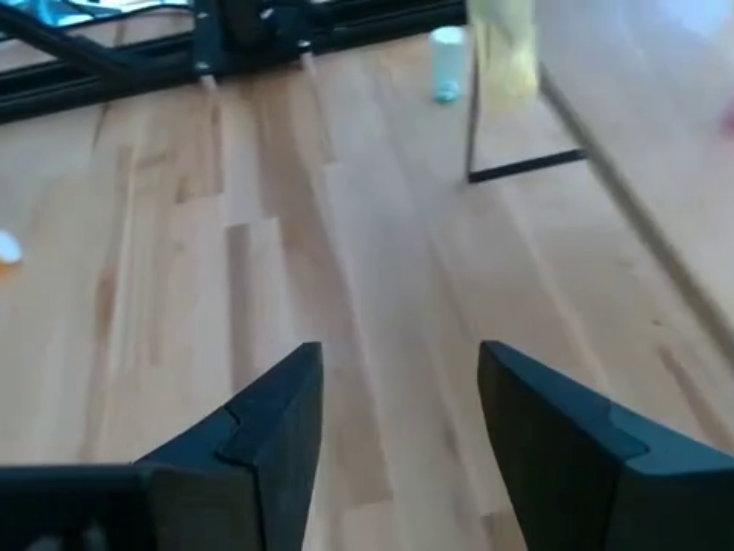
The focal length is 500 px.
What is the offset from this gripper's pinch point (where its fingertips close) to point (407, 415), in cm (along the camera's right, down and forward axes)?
(1.5, 6.6, 19.0)

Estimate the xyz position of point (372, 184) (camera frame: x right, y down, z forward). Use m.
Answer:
(0.004, -0.076, 0.412)

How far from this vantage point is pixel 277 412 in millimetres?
71

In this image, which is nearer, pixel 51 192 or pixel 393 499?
pixel 393 499

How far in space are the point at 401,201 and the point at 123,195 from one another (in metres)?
0.25

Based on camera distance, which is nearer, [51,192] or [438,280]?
[438,280]

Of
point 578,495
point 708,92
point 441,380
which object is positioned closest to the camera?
point 578,495

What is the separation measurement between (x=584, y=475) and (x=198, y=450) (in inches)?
1.99

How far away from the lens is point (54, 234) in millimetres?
415

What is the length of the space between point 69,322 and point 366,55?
381mm

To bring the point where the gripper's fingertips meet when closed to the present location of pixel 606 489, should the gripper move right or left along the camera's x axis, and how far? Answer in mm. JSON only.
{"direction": "right", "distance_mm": 20}

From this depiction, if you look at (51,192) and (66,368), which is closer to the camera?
(66,368)

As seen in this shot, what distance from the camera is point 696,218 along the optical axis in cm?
18.0

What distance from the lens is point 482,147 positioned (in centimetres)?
42.3

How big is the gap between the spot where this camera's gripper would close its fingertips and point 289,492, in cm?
4.3

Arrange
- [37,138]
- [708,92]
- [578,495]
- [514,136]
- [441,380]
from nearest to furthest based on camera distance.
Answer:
[578,495], [708,92], [441,380], [514,136], [37,138]

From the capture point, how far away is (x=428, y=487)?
27.5cm

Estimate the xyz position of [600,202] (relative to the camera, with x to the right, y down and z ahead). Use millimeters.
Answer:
(178, -55, 377)

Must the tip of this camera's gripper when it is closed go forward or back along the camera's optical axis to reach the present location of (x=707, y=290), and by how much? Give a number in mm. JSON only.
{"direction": "forward", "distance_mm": 54}

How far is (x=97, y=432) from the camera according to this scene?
311 millimetres

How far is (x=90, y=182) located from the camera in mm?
449

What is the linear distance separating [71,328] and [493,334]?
0.30m

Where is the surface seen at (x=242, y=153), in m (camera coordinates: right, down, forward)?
(-0.114, -0.111, 0.451)

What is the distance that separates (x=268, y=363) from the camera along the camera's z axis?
0.33 meters

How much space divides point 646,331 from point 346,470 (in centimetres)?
20.7

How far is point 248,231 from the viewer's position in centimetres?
39.5

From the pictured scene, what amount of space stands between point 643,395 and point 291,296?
0.23 metres
